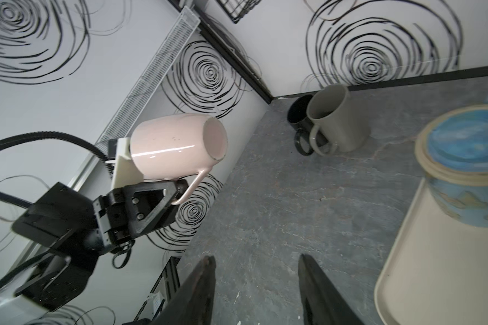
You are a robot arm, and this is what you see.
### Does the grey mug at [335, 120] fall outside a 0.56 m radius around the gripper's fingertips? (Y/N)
N

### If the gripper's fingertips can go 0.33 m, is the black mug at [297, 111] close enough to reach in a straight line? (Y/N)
N

